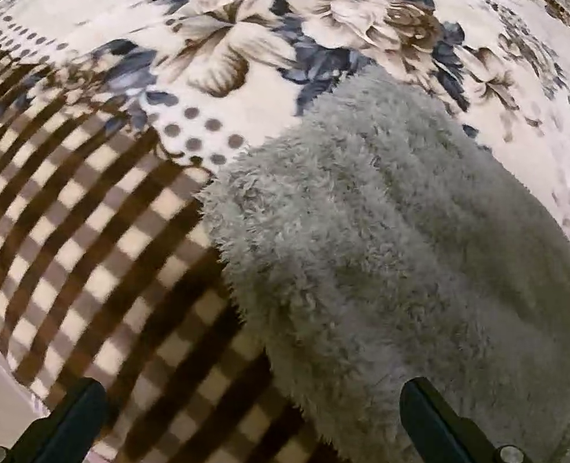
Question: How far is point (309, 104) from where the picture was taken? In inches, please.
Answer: Approx. 10.4 inches.

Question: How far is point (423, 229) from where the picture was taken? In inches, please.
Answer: Approx. 7.3 inches.

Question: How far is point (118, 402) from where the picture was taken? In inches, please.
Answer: Approx. 6.8 inches.

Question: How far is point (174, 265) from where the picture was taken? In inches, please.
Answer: Approx. 7.9 inches.

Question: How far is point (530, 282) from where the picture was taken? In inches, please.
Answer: Approx. 8.2 inches.

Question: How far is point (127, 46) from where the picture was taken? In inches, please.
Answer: Approx. 10.3 inches.

